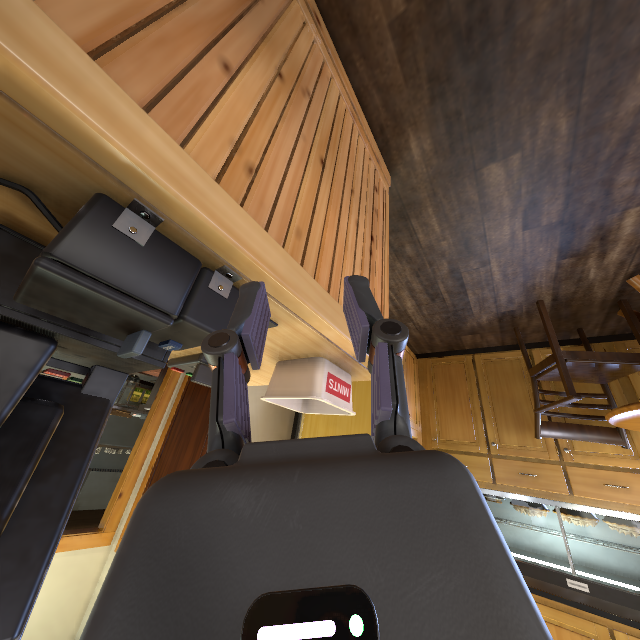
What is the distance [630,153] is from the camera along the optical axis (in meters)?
0.913

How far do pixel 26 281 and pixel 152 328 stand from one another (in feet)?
0.354

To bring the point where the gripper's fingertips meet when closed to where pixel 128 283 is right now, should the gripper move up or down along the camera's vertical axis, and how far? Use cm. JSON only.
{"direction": "up", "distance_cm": 3.2}

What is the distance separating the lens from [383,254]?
84.8 cm

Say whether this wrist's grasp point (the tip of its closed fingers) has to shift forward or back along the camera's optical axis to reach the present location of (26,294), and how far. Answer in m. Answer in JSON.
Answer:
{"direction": "forward", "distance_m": 0.119}

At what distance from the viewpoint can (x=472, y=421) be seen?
2.105 metres

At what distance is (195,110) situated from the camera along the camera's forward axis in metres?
0.312

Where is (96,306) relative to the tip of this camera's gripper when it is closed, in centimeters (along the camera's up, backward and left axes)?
(0.9, -12.2, 22.5)

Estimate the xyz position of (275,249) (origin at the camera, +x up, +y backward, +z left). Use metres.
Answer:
(0.099, -0.347, 0.062)

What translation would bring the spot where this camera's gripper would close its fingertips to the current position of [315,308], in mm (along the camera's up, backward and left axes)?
(13, -267, 0)

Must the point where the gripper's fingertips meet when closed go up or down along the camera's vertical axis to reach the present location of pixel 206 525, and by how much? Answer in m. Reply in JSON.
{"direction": "down", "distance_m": 0.042}

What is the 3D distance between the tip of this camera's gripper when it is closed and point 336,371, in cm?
48.6

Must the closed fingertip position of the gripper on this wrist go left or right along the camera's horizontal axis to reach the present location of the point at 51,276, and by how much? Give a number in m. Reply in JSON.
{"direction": "left", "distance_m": 0.225}

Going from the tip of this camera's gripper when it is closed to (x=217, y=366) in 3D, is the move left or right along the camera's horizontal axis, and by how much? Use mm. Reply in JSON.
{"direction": "left", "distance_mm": 30}

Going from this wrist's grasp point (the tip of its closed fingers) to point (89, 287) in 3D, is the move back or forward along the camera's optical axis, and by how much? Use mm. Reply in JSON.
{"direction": "forward", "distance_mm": 91}

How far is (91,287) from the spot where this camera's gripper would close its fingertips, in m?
0.224

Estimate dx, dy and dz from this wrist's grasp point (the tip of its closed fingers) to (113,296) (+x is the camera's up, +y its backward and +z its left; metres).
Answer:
(0.017, -0.104, 0.193)

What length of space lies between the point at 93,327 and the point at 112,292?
123 millimetres

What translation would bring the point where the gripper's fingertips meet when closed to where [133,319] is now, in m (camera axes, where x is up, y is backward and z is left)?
(-0.005, -0.139, 0.199)

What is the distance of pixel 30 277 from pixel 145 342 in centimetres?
11.0
